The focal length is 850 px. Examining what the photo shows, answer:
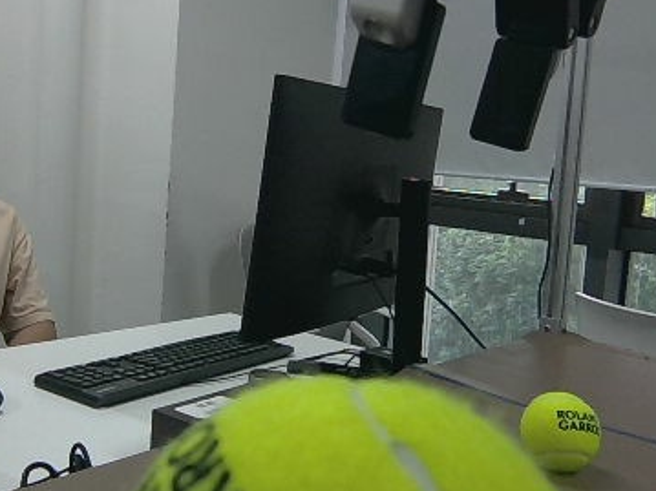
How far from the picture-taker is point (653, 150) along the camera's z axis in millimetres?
2329

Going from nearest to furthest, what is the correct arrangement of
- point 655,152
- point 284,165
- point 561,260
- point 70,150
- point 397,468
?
point 397,468, point 284,165, point 561,260, point 655,152, point 70,150

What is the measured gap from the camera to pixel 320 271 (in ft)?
3.580

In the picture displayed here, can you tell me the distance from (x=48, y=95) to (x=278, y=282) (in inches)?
66.31

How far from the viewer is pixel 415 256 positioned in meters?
1.149

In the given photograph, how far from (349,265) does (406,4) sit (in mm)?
933

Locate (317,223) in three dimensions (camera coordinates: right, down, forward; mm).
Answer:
(-14, -28, 1062)

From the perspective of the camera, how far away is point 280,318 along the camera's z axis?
1035mm

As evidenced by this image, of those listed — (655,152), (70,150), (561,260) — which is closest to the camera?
(561,260)

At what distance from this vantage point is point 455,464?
0.102 m

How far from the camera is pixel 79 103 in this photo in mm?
2484

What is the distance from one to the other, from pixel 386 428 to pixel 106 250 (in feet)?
8.124

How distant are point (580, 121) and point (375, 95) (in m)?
1.114

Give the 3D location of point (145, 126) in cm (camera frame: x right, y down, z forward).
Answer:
(-51.9, -33.7, 237.1)

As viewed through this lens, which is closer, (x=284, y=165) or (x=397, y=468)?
(x=397, y=468)

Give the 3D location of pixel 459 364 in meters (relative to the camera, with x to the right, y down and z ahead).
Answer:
(0.166, 0.150, 1.095)

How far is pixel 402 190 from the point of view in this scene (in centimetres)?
114.3

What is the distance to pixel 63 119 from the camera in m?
2.458

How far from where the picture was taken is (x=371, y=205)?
3.878 ft

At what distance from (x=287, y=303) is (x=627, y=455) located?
16.42 inches

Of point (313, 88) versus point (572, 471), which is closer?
point (572, 471)

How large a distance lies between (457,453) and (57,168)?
252.9 cm

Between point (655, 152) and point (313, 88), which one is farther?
point (655, 152)
